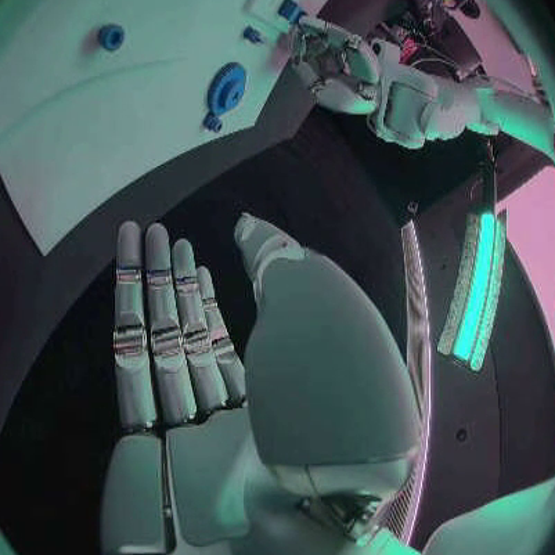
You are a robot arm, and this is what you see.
Query: Guess how far the spot at <187, 98> is from the lens. Measure in metres. A rough figure will do. Answer in JSON.
Result: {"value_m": 0.15}
Query: Along the camera's optical axis, how much farther is the spot at <195, 105> than the spot at <158, 108>, in metres? A rough figure will do. Answer in JSON.
Result: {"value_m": 0.04}
Query: What depth does the camera see the spot at <140, 130> at, in metres? A rough figure will do. Answer in JSON.
Result: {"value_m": 0.13}
Query: Would you say the spot at <143, 122> or the spot at <134, 202> is farther from the camera? Answer in JSON.
Result: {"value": "spot at <134, 202>"}
Query: What is the distance between the spot at <140, 130> and the spot at <187, 98>, measured point to point, in metres? A rough figure will do. Answer in JSON.
Result: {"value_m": 0.06}
Query: Please report the distance between the lens and the spot at <110, 209>. Measure in metres. A rough figure will do. Answer in JSON.
Result: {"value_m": 0.15}
Query: How much distance lies between the spot at <143, 122> and the spot at <134, 202>, point to point, in metres? A rough figure will do. Answer in JSON.
Result: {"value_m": 0.09}
